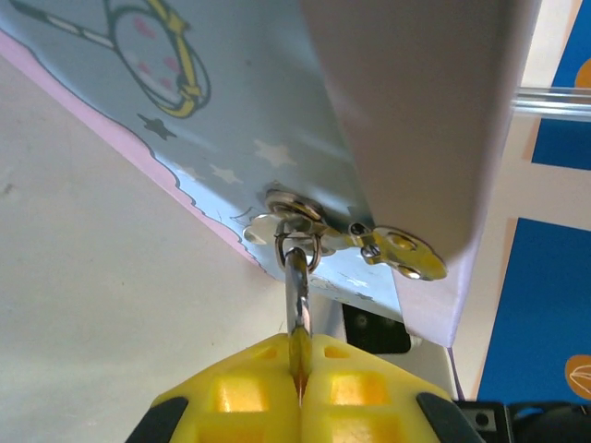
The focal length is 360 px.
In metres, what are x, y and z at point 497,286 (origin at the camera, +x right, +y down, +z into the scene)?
(0.344, 0.112, 0.615)

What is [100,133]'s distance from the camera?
0.250 ft

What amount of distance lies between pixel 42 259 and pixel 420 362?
7.83 inches

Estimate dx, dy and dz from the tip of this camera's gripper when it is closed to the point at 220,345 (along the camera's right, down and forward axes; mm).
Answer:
(-30, 11, 41)

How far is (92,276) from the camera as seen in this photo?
0.083 m

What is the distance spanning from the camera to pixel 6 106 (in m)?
0.061

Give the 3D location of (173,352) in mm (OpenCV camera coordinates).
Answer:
(-38, 41, 112)

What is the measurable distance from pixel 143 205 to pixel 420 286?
72 mm

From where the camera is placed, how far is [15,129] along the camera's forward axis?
63 millimetres

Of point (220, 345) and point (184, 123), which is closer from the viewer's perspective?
point (184, 123)

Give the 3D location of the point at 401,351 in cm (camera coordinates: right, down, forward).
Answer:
(6.1, 7.6, 21.1)

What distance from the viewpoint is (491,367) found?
576 mm

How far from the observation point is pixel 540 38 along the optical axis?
59.0 centimetres

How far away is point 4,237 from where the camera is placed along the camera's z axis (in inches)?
2.58

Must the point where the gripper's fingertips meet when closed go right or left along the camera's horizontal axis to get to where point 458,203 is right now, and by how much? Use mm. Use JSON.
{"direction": "right", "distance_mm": 23}

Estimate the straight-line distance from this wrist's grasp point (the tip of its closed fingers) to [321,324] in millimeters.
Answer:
137

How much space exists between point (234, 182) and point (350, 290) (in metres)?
0.076

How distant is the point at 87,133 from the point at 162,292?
4.8cm

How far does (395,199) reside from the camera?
59mm

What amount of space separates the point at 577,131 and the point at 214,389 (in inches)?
32.43

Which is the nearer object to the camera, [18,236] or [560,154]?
[18,236]

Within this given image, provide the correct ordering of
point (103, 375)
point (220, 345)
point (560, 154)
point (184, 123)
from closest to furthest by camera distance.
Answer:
point (184, 123) < point (103, 375) < point (220, 345) < point (560, 154)

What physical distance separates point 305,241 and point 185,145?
0.112 ft

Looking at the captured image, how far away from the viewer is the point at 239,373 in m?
0.072

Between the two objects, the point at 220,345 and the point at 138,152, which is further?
the point at 220,345

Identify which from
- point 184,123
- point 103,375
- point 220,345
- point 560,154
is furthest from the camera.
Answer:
point 560,154

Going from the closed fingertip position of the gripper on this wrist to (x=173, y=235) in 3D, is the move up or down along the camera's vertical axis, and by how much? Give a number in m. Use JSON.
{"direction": "up", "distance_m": 0.031}
